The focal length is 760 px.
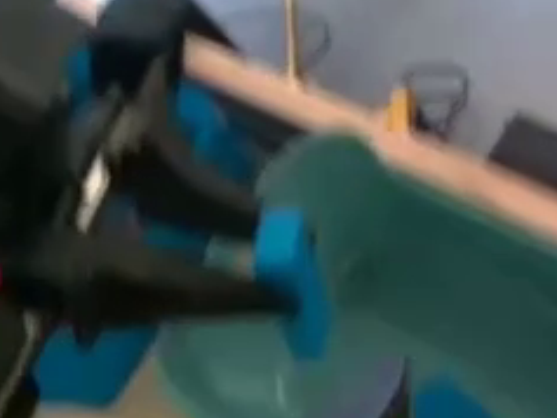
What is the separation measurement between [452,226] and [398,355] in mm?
71

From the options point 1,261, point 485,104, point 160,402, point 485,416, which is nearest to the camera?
point 1,261

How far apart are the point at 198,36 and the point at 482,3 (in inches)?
47.85

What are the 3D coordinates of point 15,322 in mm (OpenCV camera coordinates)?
(-83, 38, 273)

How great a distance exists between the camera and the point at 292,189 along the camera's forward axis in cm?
37.5

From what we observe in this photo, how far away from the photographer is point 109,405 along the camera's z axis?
45.6 cm

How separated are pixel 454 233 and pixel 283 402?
0.124 metres

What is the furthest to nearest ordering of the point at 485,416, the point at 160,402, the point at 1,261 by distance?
the point at 160,402 → the point at 485,416 → the point at 1,261

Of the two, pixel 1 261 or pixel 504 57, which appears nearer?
pixel 1 261

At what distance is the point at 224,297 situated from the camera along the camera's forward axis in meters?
0.265

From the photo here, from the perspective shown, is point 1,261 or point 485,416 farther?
point 485,416

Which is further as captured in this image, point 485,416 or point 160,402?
point 160,402

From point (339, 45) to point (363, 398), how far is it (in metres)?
1.744

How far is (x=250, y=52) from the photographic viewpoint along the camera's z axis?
1915 millimetres

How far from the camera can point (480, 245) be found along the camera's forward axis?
36.3 cm

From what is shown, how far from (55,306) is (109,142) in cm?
6.2

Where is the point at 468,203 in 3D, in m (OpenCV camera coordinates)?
(0.088, -0.003, 0.346)

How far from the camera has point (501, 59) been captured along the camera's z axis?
1.547m

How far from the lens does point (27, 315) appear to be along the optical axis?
0.902 feet

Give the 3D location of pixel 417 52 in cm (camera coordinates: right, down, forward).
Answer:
(30.6, -34.3, 166.9)

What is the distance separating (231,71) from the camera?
525 mm

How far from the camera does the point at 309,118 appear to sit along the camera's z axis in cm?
47.3
